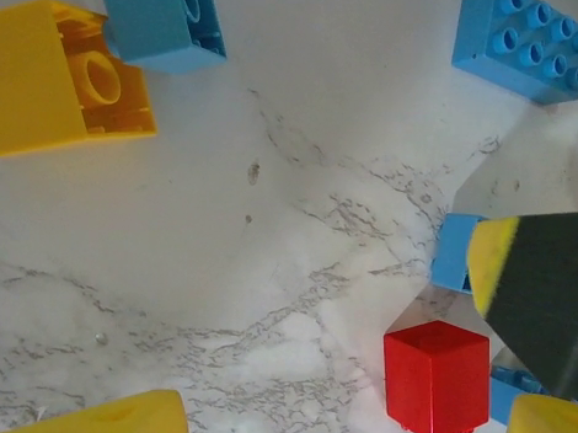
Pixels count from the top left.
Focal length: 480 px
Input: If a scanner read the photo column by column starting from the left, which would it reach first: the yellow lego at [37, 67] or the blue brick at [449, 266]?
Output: the yellow lego
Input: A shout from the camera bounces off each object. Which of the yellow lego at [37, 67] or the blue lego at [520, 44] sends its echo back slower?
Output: the blue lego
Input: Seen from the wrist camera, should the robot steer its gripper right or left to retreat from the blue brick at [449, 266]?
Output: left
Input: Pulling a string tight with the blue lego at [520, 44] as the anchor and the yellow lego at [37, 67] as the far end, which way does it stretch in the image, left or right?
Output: left
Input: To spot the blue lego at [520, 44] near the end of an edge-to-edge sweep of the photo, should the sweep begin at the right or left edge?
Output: left
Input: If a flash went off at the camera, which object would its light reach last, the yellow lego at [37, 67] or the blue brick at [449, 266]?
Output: the blue brick
